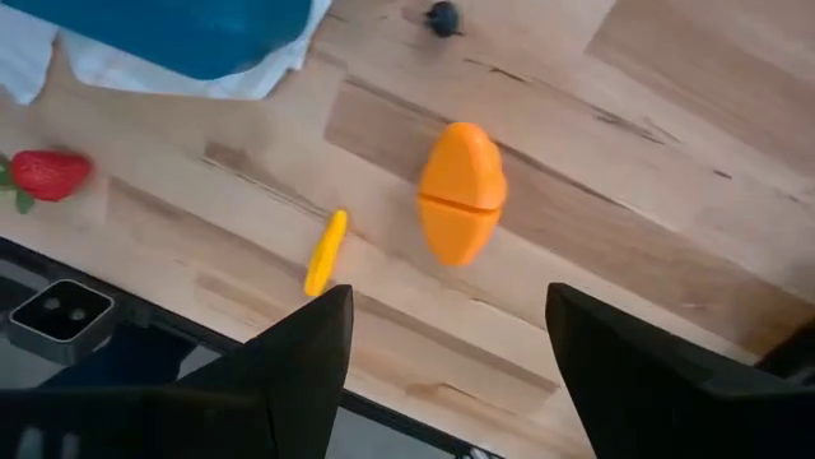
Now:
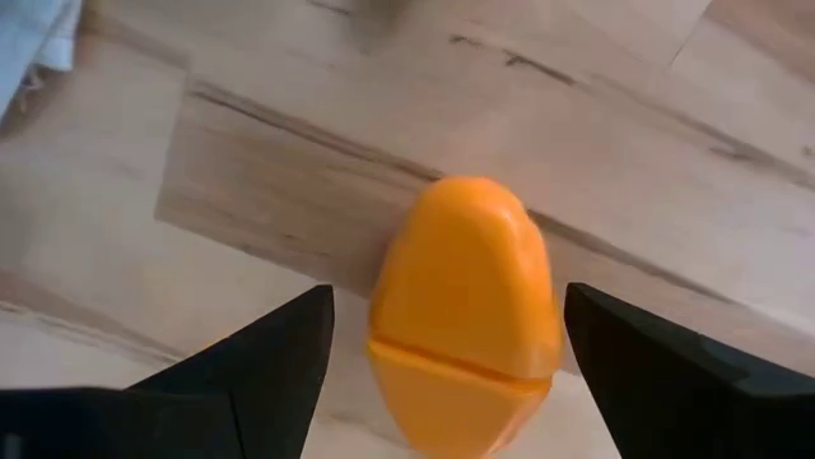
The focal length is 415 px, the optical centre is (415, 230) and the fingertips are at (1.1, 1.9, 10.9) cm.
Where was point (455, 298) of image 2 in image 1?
[455, 174]
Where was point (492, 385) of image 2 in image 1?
[466, 213]
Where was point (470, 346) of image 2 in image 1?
[462, 197]
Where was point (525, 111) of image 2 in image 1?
[499, 94]
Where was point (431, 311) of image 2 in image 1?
[445, 180]
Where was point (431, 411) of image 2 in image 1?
[442, 234]
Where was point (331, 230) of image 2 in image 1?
[403, 147]
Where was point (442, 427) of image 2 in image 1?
[447, 243]
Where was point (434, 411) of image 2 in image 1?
[444, 233]
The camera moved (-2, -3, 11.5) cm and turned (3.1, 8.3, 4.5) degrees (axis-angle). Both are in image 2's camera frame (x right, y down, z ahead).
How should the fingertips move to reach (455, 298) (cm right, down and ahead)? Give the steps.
Match in image 1: (455, 174)
Lens distortion: small
With the camera's turn undone = (455, 174) rotated by (-3.1, -8.3, -4.5) degrees = (391, 196)
Parallax in y = 196 - 298 = -102 px
Pixels from centre = 196 - 230 = -34 px
Depth = (focal length * move down - pixels from centre * move ahead) / parallax = (415 * (-3) - (-34) * 11.5) / (-102) = (-1245 - (-391)) / (-102) = -854 / (-102) = 8.4 cm
Right of the camera = (x - centre x) * depth / focal length = (455 - 415) * 8.4 / 415 = 0.8 cm
Down from the camera = (y - centre y) * depth / focal length = (298 - 230) * 8.4 / 415 = 1.4 cm
Offset = (right, down, depth) - fingertips = (0.8, 1.4, 8.4) - (1.1, 1.9, 10.9) = (-0.3, -0.5, -2.5) cm
Between the fingers? maybe
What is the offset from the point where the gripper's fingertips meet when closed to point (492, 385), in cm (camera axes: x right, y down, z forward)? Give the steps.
Match in image 1: (466, 213)
Lens distortion: small
With the camera's turn undone = (466, 213) rotated by (-3.1, -8.3, -4.5) degrees = (405, 234)
Parallax in y = 234 - 385 = -151 px
Pixels from centre = 234 - 230 = 4 px
Depth = (focal length * move down - pixels from centre * move ahead) / parallax = (415 * (-3) - 4 * 11.5) / (-151) = (-1245 - 46) / (-151) = -1291 / (-151) = 8.5 cm
Right of the camera = (x - centre x) * depth / focal length = (492 - 415) * 8.5 / 415 = 1.6 cm
Down from the camera = (y - centre y) * depth / focal length = (385 - 230) * 8.5 / 415 = 3.2 cm
Offset = (right, down, depth) - fingertips = (1.6, 3.2, 8.5) - (1.1, 1.9, 10.9) = (0.5, 1.3, -2.4) cm
Between the fingers? maybe
